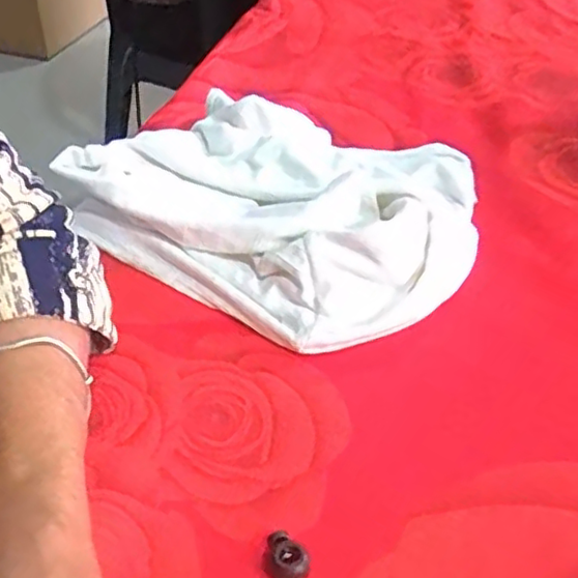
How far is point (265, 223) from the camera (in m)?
0.373
